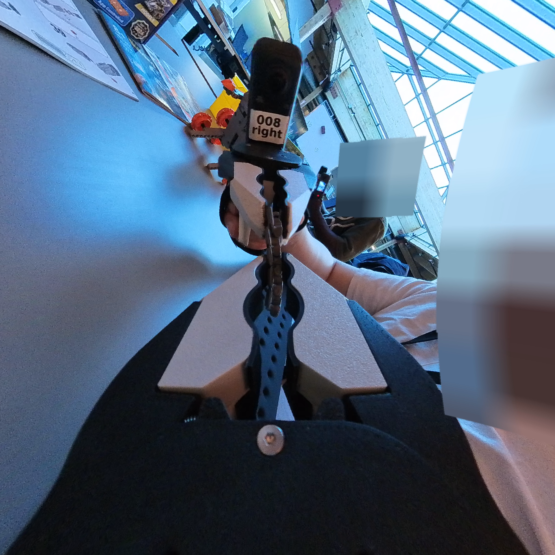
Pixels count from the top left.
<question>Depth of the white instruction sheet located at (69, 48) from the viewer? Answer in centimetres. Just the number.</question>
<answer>22.9</answer>
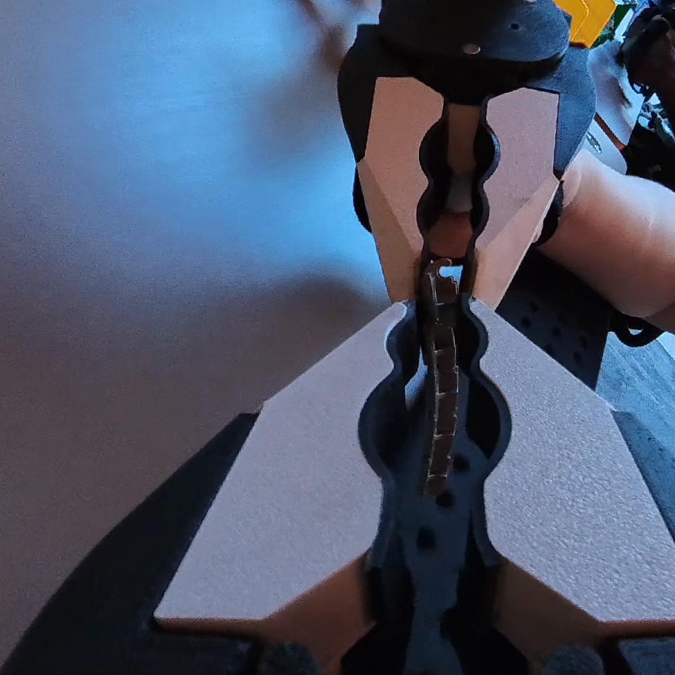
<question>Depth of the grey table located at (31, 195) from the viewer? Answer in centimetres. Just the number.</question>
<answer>22.4</answer>
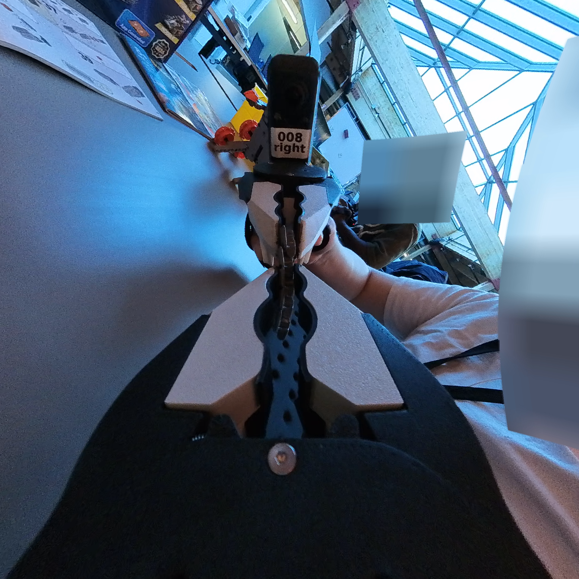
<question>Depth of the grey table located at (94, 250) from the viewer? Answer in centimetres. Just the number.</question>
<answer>14.8</answer>
